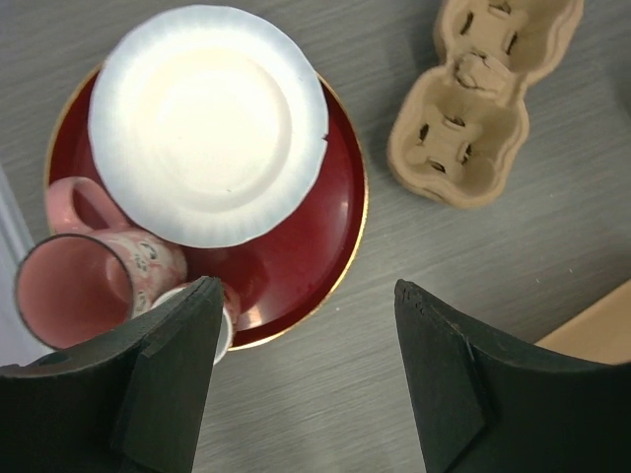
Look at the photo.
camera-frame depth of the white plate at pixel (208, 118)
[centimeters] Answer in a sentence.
Along the camera's viewing axis, the white plate at pixel (208, 118) is 35.9 cm out.

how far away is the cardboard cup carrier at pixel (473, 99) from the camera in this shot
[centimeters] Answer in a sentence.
The range from the camera to the cardboard cup carrier at pixel (473, 99) is 32.2 cm.

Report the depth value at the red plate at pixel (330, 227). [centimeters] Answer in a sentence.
In camera coordinates, the red plate at pixel (330, 227) has a depth of 37.7 cm.

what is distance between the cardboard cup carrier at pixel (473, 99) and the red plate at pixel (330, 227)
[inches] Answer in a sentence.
The distance of the cardboard cup carrier at pixel (473, 99) from the red plate at pixel (330, 227) is about 6.6 in.

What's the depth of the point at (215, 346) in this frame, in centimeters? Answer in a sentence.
The range from the camera to the point at (215, 346) is 13.8 cm.

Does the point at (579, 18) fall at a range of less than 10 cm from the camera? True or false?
false

